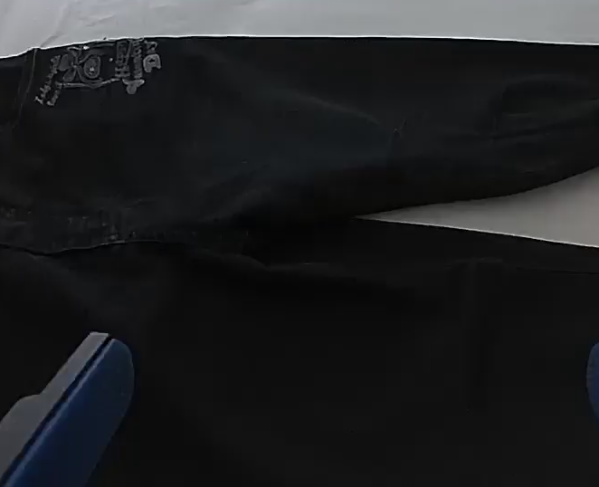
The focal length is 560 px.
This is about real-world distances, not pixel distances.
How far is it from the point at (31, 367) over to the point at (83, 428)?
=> Going straight from the point at (31, 367) to the point at (83, 428) covers 8.8 in.
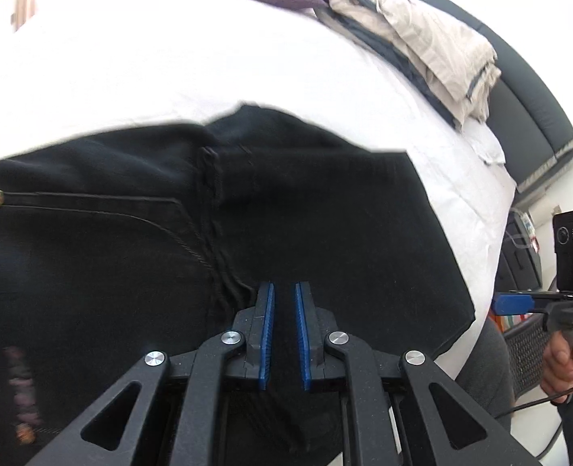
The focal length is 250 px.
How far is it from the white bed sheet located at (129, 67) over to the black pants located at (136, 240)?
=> Going straight from the white bed sheet located at (129, 67) to the black pants located at (136, 240) covers 8.6 in.
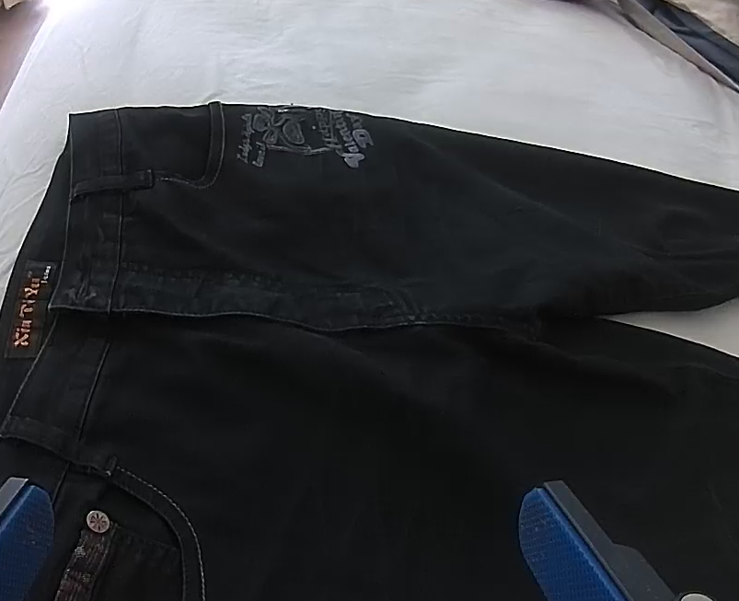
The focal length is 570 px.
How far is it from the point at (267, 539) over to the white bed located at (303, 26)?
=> Going straight from the point at (267, 539) to the white bed located at (303, 26) covers 22.6 in.
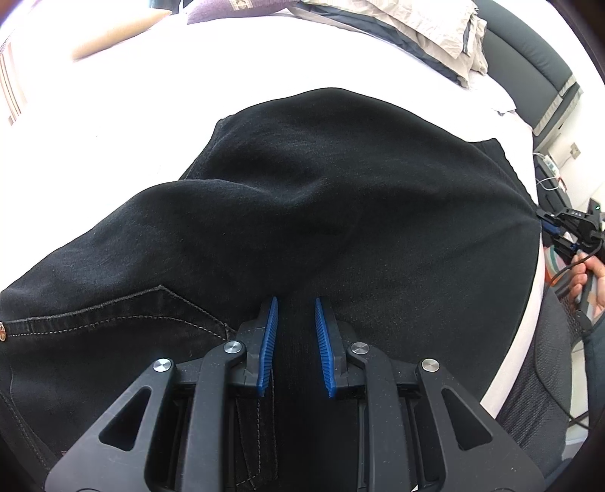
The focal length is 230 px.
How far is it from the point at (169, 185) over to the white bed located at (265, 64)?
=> Going straight from the point at (169, 185) to the white bed located at (265, 64) covers 12.1 in.
